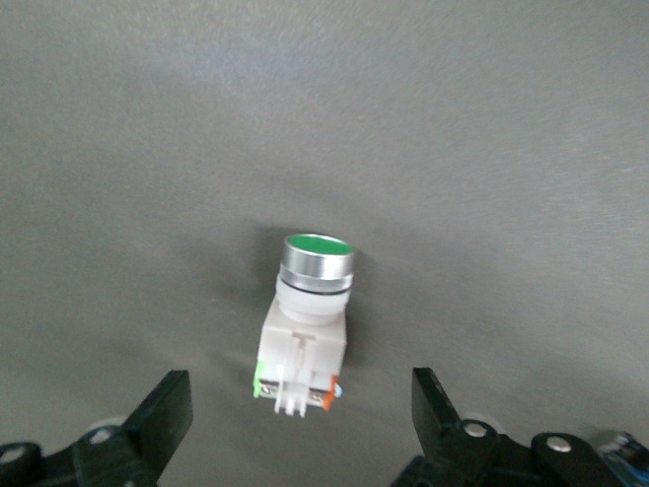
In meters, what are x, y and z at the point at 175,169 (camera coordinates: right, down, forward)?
(-0.062, -0.032, 0.161)

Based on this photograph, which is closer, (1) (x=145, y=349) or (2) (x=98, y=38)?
(2) (x=98, y=38)

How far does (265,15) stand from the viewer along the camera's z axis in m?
0.146

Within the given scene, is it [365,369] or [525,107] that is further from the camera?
[365,369]

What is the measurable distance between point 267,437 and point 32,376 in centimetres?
11.7

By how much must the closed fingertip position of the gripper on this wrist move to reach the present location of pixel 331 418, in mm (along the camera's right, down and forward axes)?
(12, 21, 27)

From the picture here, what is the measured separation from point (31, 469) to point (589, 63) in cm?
21.9

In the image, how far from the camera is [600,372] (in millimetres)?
182

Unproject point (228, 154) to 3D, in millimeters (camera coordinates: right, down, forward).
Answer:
(-40, -38, 159)

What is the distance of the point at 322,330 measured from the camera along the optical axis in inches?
5.68

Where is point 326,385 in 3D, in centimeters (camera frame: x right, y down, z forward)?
(-0.1, 5.1, 14.7)

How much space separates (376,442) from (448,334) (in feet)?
0.220

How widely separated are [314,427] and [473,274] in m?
0.106

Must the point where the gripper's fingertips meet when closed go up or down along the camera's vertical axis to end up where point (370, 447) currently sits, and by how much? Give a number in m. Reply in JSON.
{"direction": "down", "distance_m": 0.037}

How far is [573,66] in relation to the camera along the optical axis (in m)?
0.149

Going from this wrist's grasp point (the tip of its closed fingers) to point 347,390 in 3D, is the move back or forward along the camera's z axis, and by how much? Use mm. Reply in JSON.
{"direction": "forward", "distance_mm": 22}

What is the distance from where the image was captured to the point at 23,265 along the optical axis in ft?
0.567

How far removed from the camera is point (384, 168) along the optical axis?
0.524ft

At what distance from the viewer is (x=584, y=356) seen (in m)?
0.180

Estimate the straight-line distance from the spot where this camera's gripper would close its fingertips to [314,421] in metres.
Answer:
0.035

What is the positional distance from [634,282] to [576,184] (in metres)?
0.053

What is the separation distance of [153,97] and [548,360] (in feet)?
0.675

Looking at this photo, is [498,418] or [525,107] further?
[498,418]

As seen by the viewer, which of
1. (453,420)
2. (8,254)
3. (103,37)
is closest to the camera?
(453,420)

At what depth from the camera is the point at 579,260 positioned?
168 millimetres

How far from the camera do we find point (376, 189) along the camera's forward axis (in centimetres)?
16.2

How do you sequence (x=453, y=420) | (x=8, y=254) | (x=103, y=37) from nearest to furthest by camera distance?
(x=453, y=420) → (x=103, y=37) → (x=8, y=254)
